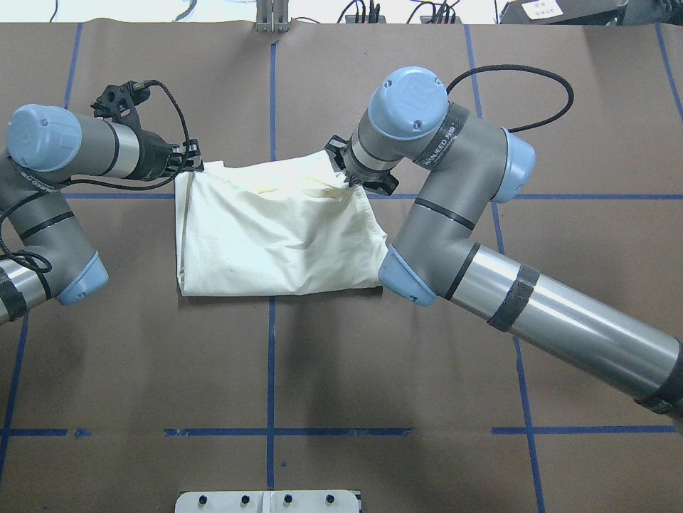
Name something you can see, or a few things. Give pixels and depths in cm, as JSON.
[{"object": "aluminium frame post", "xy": [272, 16], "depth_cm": 99.2}, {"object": "black power adapter box", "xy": [514, 12], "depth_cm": 112.0}]
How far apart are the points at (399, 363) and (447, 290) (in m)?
0.265
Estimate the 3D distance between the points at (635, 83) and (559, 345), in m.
0.755
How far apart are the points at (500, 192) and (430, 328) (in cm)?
32.0
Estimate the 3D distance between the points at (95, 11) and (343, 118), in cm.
68.1
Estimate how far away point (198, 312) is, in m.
0.823
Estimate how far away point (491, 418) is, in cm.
76.6
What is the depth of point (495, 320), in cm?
55.2
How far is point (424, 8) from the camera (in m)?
1.188
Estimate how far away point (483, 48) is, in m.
1.023
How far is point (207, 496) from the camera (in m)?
0.711
